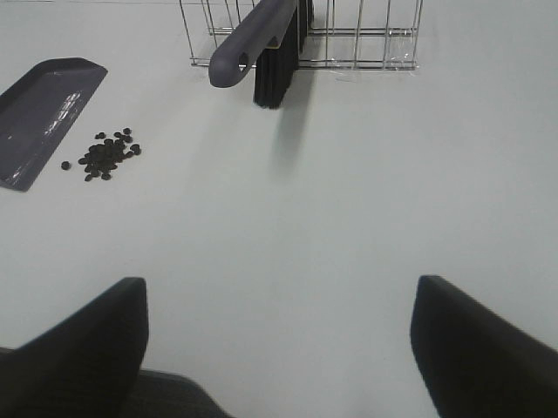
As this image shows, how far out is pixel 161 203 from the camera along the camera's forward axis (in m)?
0.44

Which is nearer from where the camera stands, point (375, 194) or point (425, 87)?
point (375, 194)

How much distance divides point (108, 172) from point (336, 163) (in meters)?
0.25

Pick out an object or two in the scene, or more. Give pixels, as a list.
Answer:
- wire rack (357, 36)

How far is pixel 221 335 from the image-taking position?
353 millimetres

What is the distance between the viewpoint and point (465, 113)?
498mm

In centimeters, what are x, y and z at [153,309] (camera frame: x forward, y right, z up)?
(37.2, -10.7, -9.8)

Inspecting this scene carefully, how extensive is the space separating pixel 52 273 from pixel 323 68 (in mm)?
393

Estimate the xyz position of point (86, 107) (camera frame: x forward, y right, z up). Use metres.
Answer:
(0.549, -0.241, 0.108)

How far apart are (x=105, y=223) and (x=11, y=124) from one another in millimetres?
220

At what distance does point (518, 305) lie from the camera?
0.35 m

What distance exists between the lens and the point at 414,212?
416 mm

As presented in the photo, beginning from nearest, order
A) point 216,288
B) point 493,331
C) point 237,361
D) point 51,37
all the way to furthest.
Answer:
point 493,331, point 237,361, point 216,288, point 51,37

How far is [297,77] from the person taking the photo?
22.14 inches

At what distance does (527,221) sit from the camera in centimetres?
40.2

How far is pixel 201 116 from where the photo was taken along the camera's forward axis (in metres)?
0.53

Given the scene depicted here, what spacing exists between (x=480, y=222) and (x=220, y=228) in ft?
0.80

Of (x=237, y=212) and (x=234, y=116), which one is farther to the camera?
(x=234, y=116)
